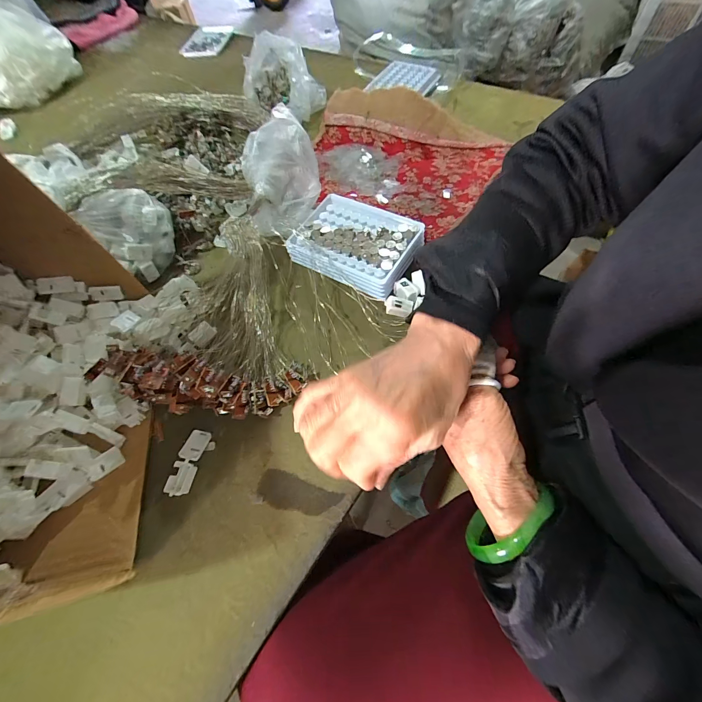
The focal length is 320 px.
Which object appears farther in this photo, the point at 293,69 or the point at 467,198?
the point at 293,69

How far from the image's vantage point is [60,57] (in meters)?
0.680

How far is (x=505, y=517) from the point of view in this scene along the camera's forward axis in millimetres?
220

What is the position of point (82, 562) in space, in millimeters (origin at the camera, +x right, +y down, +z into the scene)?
(-203, 160, 243)

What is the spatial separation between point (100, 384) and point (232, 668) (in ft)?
0.808

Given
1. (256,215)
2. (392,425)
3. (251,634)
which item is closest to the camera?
(392,425)

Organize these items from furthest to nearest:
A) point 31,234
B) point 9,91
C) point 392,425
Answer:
point 9,91, point 31,234, point 392,425

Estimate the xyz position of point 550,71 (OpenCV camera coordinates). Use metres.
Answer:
(0.783, -1.098, 1.261)

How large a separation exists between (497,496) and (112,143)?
2.336 feet

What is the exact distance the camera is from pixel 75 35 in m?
0.819

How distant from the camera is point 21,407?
0.249m

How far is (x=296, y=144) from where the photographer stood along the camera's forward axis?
1.221 feet

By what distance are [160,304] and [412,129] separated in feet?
1.305

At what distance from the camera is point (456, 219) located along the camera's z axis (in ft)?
1.253

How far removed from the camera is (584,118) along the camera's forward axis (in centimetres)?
23.3

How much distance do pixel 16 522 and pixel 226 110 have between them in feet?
1.884

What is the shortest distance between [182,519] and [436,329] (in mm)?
255

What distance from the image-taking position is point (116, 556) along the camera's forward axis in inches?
9.72

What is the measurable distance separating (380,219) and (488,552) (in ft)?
1.095

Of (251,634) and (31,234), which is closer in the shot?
(251,634)

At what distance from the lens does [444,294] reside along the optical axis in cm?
23.3

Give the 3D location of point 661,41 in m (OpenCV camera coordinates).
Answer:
(1.627, -1.620, 1.680)
